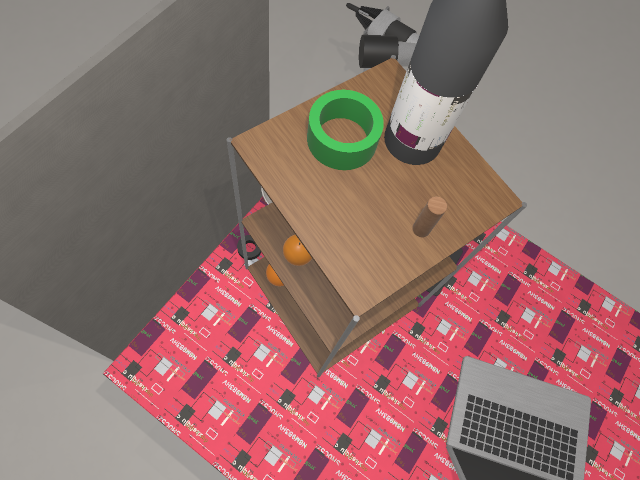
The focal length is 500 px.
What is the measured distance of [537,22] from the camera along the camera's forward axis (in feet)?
9.650

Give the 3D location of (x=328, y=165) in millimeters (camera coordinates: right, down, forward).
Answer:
(12, -107, 721)

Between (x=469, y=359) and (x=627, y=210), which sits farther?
(x=627, y=210)

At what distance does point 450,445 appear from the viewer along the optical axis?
44.07 inches

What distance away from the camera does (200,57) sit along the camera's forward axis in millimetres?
1178

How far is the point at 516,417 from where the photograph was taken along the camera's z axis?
1157 millimetres

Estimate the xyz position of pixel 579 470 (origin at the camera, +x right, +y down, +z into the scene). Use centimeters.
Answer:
(58.3, 51.8, 112.5)

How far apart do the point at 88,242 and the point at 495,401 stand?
3.470 ft

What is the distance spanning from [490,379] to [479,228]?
0.616 metres

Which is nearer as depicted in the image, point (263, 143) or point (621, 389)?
point (263, 143)

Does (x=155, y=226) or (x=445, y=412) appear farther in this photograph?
(x=155, y=226)

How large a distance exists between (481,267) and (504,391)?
313 mm

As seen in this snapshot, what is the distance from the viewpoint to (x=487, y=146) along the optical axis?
2.571m

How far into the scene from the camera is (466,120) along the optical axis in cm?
262.2

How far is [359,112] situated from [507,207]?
25.6 cm

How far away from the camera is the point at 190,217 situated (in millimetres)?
1679

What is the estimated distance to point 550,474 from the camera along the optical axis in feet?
3.661
